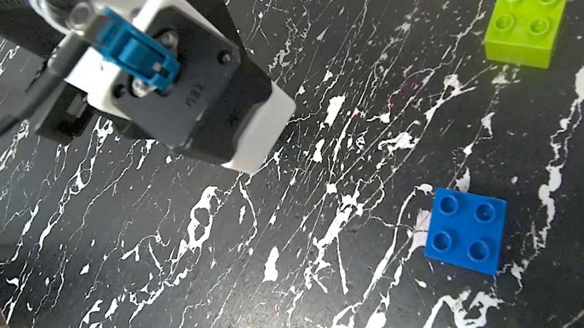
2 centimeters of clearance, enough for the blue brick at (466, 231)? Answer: no
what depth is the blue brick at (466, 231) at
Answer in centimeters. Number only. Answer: 17
